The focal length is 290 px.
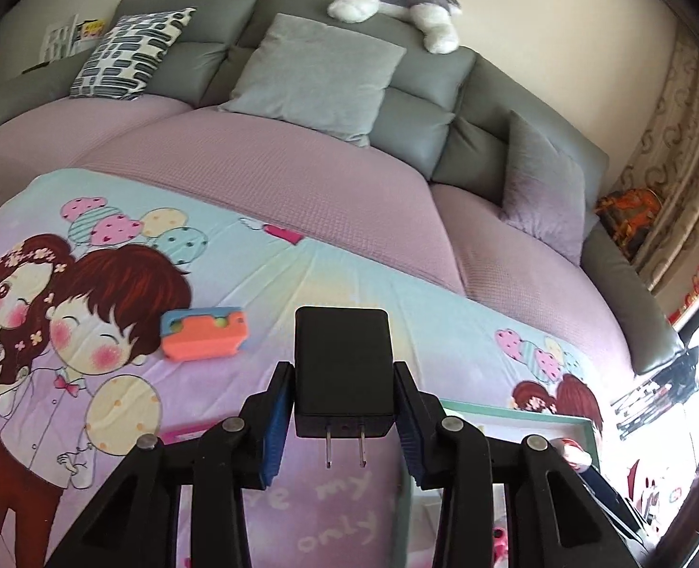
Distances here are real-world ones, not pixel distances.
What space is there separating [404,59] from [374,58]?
0.486 feet

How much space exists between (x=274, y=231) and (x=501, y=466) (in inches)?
13.09

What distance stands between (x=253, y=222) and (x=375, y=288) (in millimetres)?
170

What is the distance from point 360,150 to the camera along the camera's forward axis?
67.6cm

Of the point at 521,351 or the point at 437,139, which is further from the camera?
the point at 437,139

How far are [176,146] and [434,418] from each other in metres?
0.567

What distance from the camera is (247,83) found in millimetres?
589

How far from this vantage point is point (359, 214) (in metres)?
0.453

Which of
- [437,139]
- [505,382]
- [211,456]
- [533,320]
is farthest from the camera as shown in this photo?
[437,139]

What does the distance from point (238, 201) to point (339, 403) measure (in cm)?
35.4

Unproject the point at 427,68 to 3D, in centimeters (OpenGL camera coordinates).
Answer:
(25.8, 69.8, -73.3)

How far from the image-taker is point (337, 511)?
16.0 cm

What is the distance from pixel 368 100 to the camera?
2.173ft

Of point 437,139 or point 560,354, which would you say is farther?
point 437,139

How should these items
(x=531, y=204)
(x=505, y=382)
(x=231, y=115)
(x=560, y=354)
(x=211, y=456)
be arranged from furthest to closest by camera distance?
(x=531, y=204), (x=231, y=115), (x=560, y=354), (x=505, y=382), (x=211, y=456)

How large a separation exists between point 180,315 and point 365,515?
0.680 feet

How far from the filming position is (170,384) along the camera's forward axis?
177mm

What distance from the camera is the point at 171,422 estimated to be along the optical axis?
0.524 feet

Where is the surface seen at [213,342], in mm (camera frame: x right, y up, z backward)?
(-100, -43, -197)

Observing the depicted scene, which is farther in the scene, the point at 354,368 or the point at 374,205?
the point at 374,205

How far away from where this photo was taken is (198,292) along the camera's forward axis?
23.8 centimetres

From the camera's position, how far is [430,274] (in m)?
0.433

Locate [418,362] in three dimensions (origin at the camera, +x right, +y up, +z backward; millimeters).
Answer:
(68, -76, -274)
